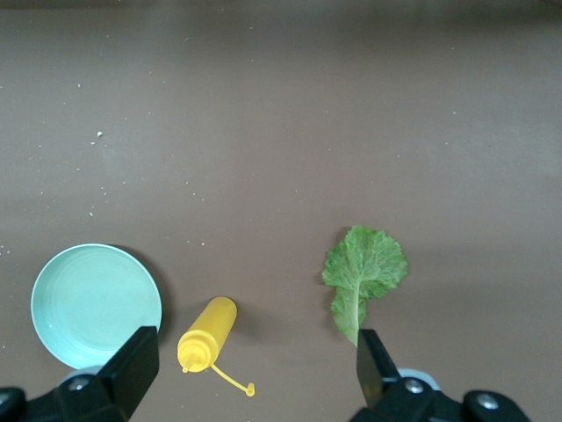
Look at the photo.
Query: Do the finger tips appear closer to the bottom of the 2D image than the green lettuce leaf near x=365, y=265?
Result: yes
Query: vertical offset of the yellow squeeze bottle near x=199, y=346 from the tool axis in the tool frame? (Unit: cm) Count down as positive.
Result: 11.4
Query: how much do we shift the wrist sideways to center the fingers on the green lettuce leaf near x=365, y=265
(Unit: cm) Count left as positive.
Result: -13.5
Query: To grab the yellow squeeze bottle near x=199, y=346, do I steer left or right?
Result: left
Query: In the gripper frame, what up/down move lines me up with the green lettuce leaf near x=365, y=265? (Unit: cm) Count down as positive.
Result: 5.7
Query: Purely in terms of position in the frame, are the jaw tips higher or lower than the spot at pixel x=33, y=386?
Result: higher
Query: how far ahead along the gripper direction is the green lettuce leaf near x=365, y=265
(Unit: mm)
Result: 330
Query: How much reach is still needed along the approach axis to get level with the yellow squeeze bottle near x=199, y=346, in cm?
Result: 20.3
